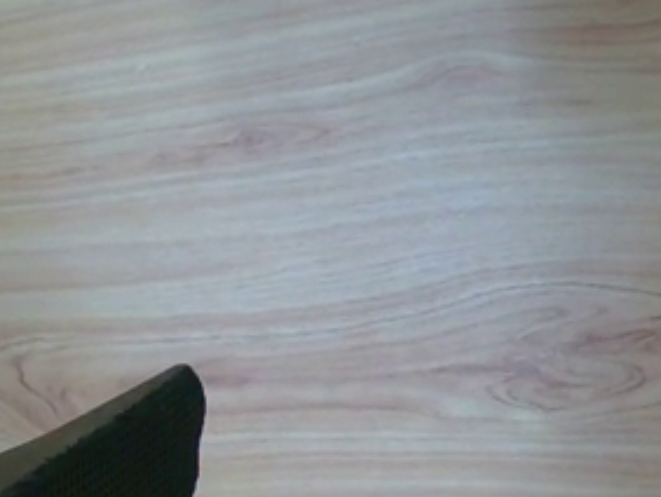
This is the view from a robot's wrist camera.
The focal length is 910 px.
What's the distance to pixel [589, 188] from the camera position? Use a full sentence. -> The depth of pixel [589, 188] is 0.228 m.
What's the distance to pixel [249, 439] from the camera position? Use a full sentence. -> The depth of pixel [249, 439] is 0.308 m.
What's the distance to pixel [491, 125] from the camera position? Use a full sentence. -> The depth of pixel [491, 125] is 0.232 m.
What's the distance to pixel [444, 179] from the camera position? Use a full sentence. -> The depth of pixel [444, 179] is 0.243 m.
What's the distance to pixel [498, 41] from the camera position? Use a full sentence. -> The depth of pixel [498, 41] is 0.222 m.
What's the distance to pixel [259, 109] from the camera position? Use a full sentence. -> The depth of pixel [259, 109] is 0.255 m.
